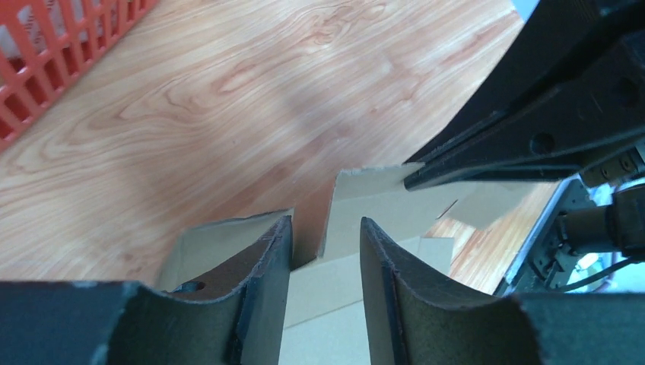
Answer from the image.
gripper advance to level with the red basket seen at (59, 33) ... 104mm
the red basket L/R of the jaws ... left
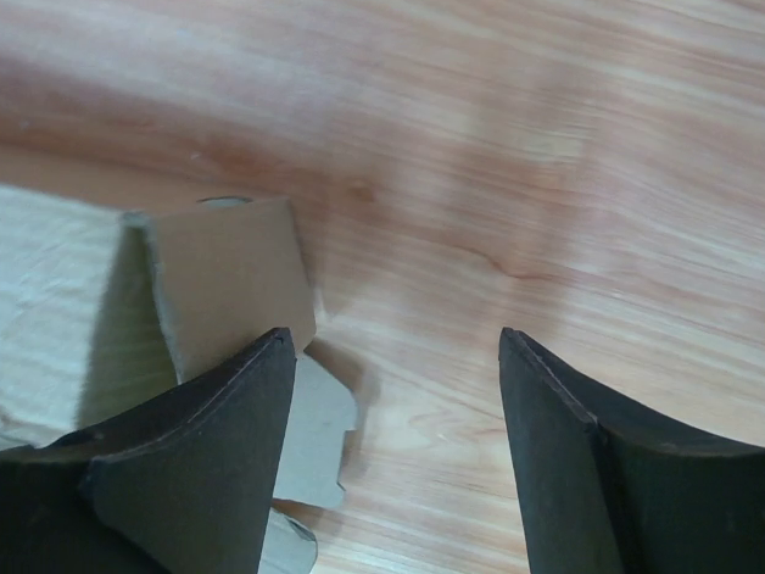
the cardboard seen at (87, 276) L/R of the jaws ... left
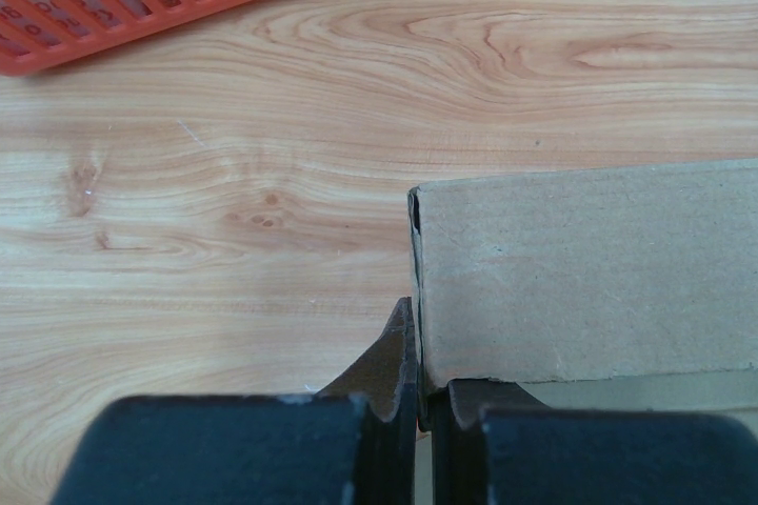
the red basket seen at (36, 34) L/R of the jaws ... left
